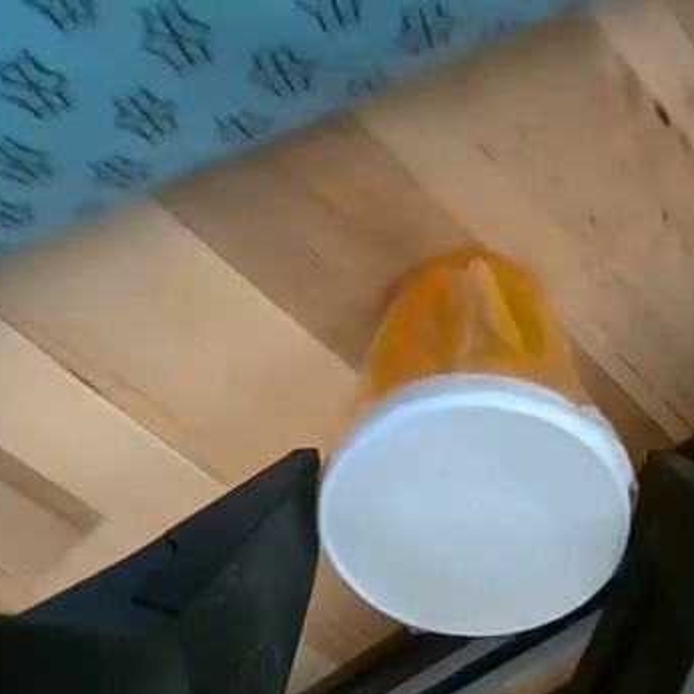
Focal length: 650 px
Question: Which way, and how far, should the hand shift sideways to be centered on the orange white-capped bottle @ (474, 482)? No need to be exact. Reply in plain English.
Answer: 4 mm to the left or so.

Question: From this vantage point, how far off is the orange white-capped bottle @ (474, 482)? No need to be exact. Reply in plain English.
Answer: Approximately 93 mm.

